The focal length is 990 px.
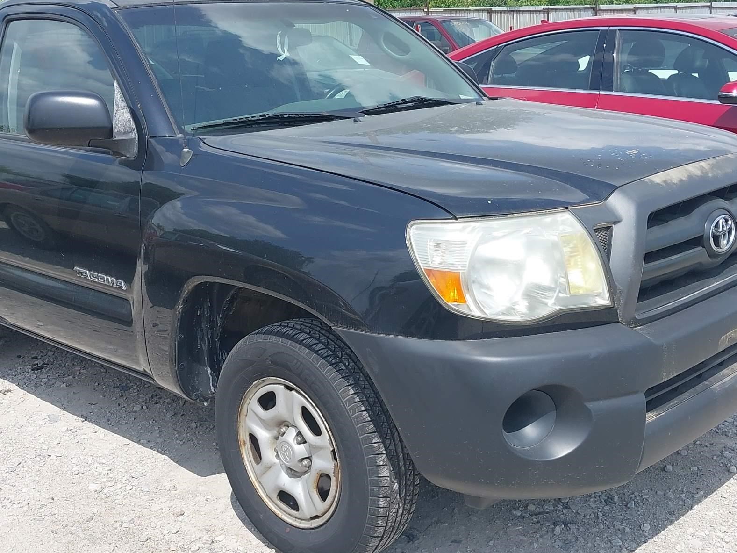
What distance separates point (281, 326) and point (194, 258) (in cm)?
39

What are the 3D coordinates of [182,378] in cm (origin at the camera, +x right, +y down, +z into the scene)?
(-67, 37, 352)

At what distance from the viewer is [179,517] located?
365 centimetres

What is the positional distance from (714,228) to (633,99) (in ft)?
12.3

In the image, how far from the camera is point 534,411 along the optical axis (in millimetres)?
2791

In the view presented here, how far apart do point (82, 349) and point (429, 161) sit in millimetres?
1759

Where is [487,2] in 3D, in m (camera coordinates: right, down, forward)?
(4.32, -9.95, 35.99)

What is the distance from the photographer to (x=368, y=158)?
10.3ft

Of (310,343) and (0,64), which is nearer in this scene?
(310,343)

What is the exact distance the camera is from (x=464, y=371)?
266cm

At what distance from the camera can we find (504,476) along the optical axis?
2767mm

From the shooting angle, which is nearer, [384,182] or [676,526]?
[384,182]

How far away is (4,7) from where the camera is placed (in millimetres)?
4413

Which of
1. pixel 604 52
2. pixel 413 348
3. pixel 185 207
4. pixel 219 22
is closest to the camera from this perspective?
pixel 413 348

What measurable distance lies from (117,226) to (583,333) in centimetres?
175

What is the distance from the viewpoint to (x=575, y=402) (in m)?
2.75

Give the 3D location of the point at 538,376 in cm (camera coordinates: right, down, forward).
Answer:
(45, 27, 267)

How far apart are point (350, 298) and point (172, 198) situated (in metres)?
0.87

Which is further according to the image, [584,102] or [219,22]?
[584,102]

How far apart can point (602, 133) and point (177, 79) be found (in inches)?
61.4

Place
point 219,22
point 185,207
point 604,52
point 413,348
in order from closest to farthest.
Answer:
point 413,348, point 185,207, point 219,22, point 604,52

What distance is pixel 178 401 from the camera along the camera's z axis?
4751 millimetres

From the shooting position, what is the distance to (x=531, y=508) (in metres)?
3.65
